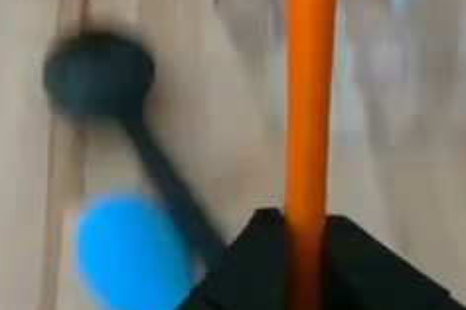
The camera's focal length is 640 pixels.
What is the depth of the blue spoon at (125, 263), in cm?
33.8
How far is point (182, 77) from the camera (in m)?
0.408
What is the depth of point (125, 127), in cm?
37.3
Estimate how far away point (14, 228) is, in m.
0.367
